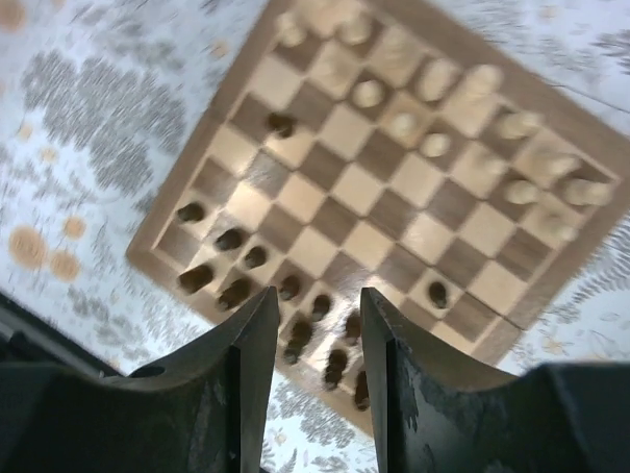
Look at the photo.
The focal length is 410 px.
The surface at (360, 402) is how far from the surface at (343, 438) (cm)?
About 9.7 centimeters.
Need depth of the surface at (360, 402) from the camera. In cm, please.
It's roughly 28.6 centimeters from the lens.
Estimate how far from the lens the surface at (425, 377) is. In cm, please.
The depth is 6.9 centimeters.
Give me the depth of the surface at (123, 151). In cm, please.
Depth: 35.2 centimeters.
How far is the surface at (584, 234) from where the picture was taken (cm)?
Close to 27.8 centimeters.
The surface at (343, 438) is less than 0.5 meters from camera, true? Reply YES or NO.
YES.
